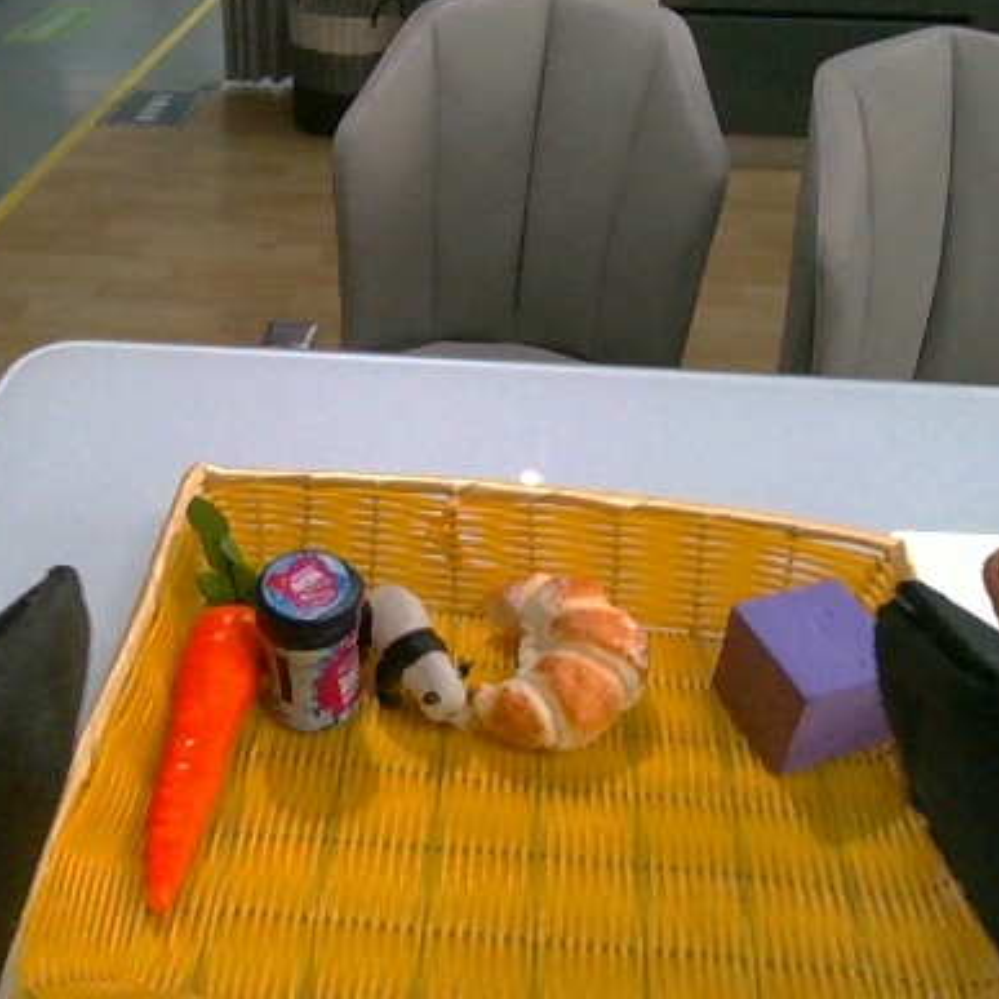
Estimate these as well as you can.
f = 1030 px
Check the wrist cam and decide if the hand goes up or down to aim at the yellow tray near (587, 897).

down

How far does the yellow tray near (587, 897) lie from the point of view of this shot?

428 mm

